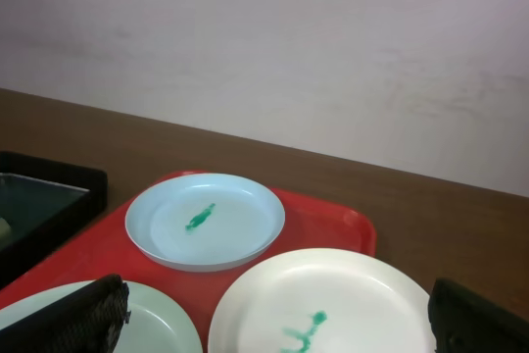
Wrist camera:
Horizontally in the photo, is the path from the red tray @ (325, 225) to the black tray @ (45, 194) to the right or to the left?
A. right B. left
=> B. left
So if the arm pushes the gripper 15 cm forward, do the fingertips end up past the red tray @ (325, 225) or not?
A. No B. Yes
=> A. No
